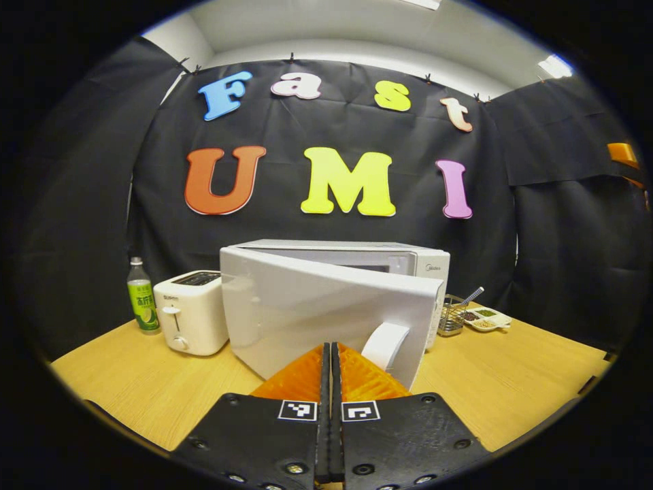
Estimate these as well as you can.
> depth of the spot at (x=497, y=291)
Answer in inches. Leave out the unit.
32.4
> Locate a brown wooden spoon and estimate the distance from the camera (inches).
no brown wooden spoon in view
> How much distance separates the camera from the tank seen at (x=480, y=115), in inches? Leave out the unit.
not in view
> Depth reading at the spot at (x=355, y=96), in inches? Leave out the unit.
30.0
> Find a handle and give the pixel.
(x=386, y=344)
> What is the depth value of the microwave oven seen at (x=311, y=306), in inches? Leave out the unit.
7.3
